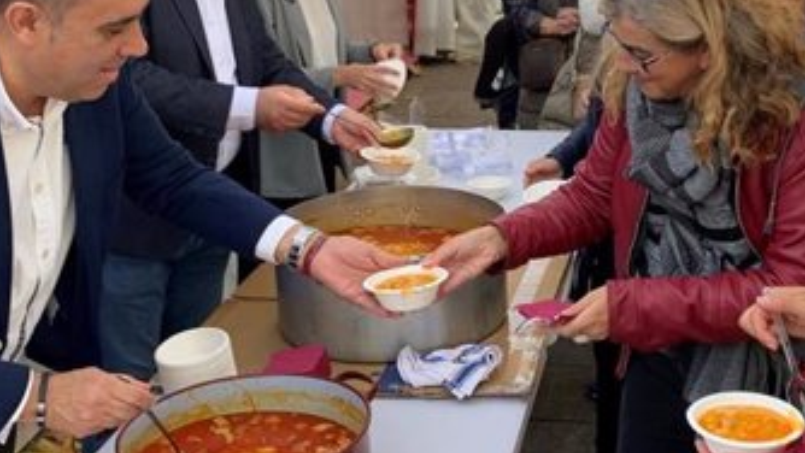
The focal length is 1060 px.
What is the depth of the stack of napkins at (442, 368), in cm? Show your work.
Edges: (396, 369), (503, 360)
Physical size ~ 20.0 cm
Apparent size = sqrt((503 - 396)**2 + (369 - 360)**2) = 107 px
Distance = focal length * physical size / apparent size = 1060 * 20.0 / 107 = 198.1 cm
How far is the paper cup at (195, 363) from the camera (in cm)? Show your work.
Edges: (154, 377), (234, 356)
Physical size ~ 14.0 cm
Apparent size = sqrt((234 - 154)**2 + (377 - 356)**2) = 83 px
Distance = focal length * physical size / apparent size = 1060 * 14.0 / 83 = 178.8 cm
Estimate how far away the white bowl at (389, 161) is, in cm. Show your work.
Edges: (359, 156), (418, 157)
Physical size ~ 16.2 cm
Apparent size = sqrt((418 - 359)**2 + (157 - 156)**2) = 59 px
Distance = focal length * physical size / apparent size = 1060 * 16.2 / 59 = 291.1 cm
